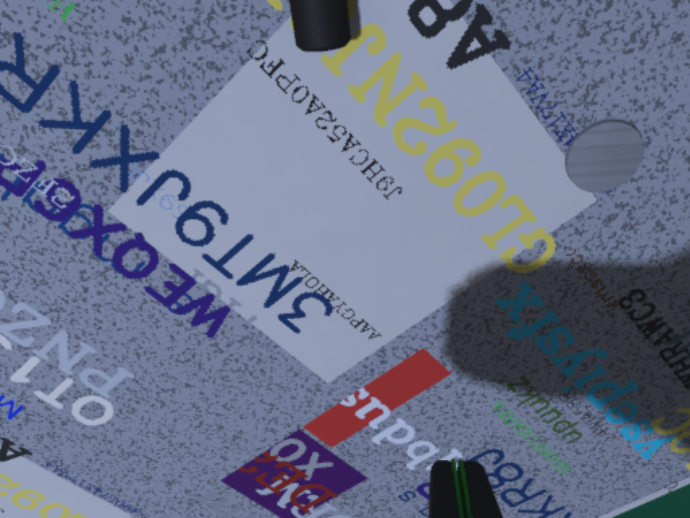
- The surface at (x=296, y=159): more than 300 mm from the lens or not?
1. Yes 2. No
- 2
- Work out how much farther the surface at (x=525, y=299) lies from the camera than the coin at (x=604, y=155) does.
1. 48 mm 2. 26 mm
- 2
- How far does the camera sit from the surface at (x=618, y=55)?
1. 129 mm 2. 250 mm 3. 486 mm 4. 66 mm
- 1
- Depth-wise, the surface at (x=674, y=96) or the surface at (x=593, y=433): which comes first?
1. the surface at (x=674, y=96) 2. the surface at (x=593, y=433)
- 1
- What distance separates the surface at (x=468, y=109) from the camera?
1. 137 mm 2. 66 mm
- 1
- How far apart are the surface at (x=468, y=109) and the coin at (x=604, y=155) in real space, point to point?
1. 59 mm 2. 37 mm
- 2
